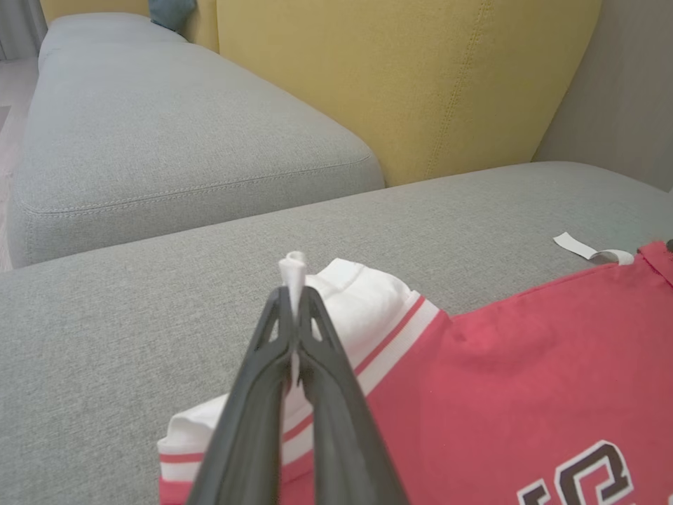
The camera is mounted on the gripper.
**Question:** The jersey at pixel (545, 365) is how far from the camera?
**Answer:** Approximately 20.7 cm.

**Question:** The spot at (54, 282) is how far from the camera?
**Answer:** Approximately 22.8 cm.

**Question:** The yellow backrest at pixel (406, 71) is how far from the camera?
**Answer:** Approximately 56.8 cm.

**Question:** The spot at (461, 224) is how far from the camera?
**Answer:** Approximately 33.9 cm.

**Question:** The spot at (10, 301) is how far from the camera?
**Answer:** Approximately 20.6 cm.

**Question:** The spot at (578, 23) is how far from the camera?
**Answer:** Approximately 56.3 cm.

